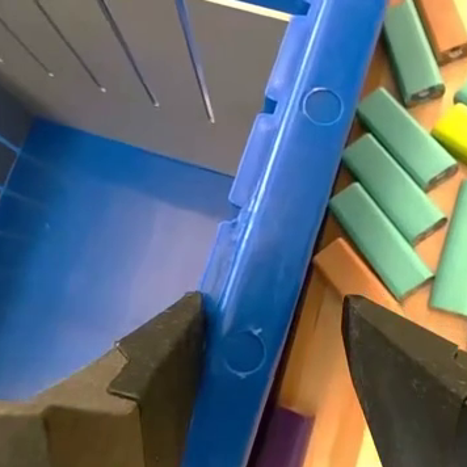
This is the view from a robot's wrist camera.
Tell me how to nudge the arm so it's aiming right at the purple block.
right by 17 millimeters / down by 133 millimeters

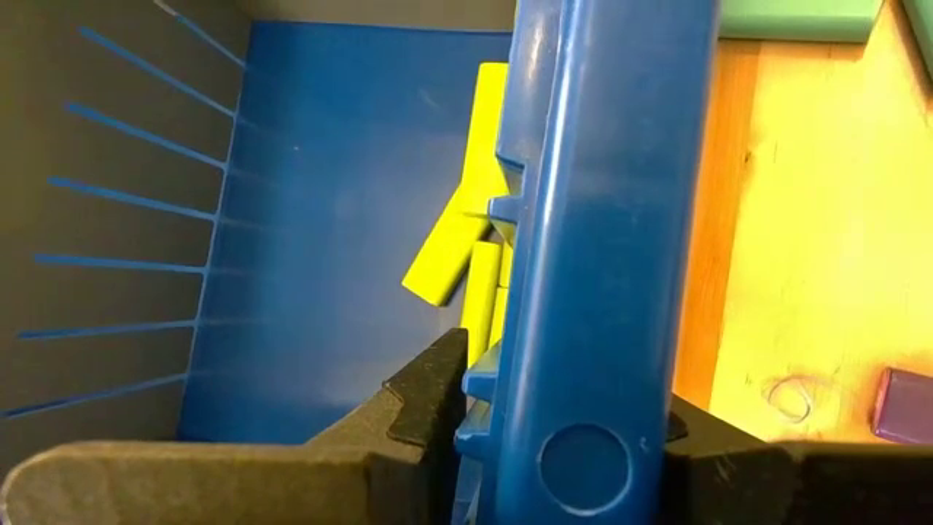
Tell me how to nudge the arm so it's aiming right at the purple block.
right by 137 millimeters / down by 48 millimeters

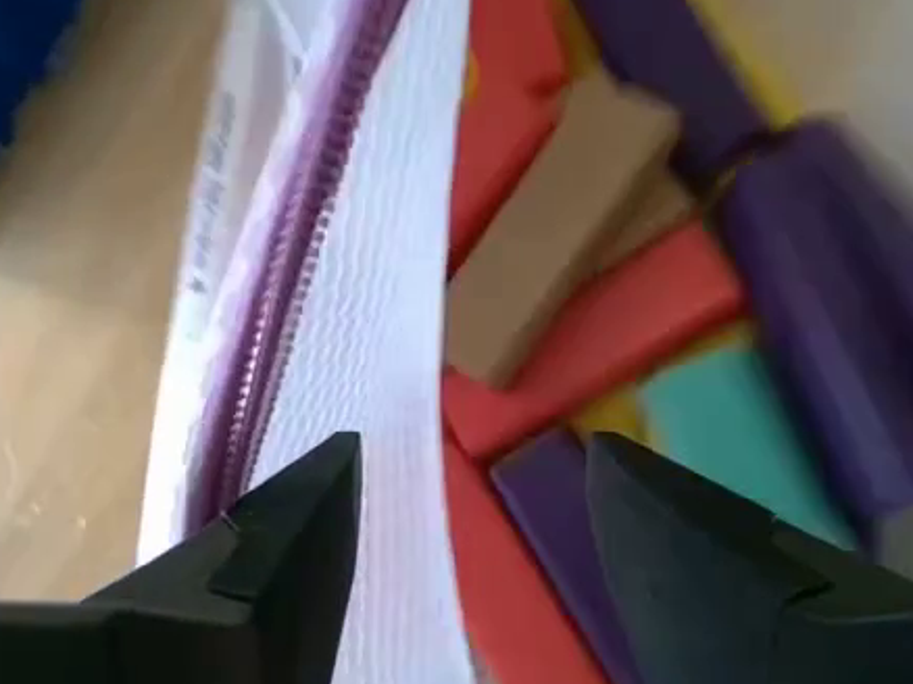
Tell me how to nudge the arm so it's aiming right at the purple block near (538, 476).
right by 24 millimeters / down by 36 millimeters

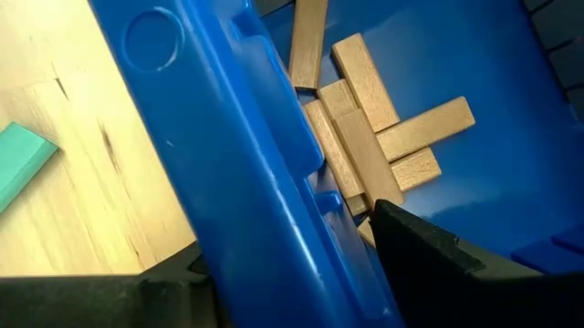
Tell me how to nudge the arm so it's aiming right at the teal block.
left by 171 millimeters / up by 1 millimeter

